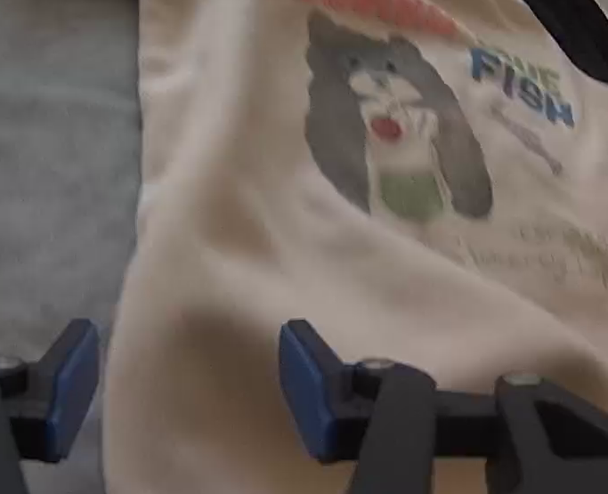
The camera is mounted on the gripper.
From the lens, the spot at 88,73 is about 9.8 inches away.
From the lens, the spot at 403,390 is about 3.9 inches away.
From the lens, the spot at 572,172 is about 13.4 inches away.
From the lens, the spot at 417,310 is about 8.7 inches away.
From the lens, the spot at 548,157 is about 13.3 inches away.
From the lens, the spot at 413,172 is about 11.4 inches away.
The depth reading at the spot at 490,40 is 15.1 inches.
